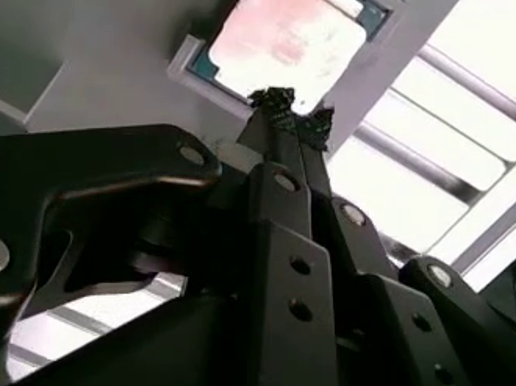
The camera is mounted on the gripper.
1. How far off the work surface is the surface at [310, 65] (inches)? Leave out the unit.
0.7
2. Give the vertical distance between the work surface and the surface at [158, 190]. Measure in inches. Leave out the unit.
5.2
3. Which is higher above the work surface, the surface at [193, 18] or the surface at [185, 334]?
surface at [185, 334]
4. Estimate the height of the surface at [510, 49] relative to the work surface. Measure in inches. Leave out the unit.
0.0
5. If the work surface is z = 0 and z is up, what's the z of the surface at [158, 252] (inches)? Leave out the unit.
5.3
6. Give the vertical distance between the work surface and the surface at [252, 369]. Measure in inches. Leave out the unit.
6.8
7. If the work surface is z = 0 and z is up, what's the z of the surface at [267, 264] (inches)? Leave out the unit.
5.9
